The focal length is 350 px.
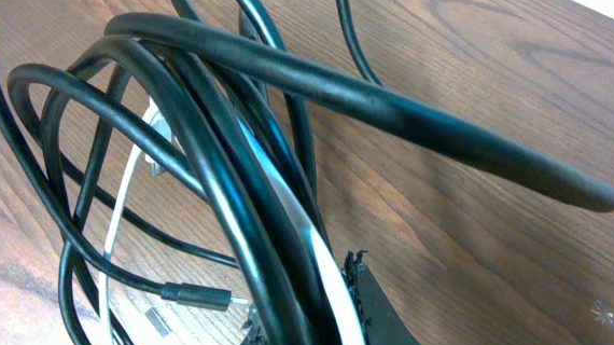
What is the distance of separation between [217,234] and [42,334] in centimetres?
13.2

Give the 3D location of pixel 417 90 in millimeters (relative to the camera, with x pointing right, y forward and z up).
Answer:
(105, 328, 78)

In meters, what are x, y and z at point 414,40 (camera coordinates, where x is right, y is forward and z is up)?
(0.110, 0.355, 0.136)

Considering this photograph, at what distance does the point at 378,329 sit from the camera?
0.062 m

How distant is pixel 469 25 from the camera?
0.364 metres

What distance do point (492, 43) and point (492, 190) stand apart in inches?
6.58

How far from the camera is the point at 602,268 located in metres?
0.257

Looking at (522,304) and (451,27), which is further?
(451,27)

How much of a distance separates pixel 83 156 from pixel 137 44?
272mm

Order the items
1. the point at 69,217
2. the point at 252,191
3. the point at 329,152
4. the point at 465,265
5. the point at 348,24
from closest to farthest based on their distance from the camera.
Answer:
the point at 252,191 → the point at 69,217 → the point at 465,265 → the point at 329,152 → the point at 348,24

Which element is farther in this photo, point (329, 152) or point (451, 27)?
point (451, 27)

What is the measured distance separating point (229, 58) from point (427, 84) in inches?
11.95

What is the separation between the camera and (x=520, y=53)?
1.143ft

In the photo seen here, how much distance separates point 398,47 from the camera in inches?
13.78

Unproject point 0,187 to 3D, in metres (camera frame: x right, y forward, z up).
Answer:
(-0.249, 0.287, -0.012)

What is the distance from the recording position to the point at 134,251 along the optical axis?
264 mm

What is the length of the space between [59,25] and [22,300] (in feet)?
0.897

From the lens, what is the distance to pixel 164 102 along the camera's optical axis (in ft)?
0.209

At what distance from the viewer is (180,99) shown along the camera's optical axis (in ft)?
0.208

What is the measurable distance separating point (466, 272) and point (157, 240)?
233 millimetres

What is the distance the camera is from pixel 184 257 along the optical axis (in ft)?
0.861

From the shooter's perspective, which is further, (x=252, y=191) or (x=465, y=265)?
(x=465, y=265)

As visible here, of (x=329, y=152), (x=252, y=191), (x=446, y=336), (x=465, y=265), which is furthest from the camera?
(x=329, y=152)
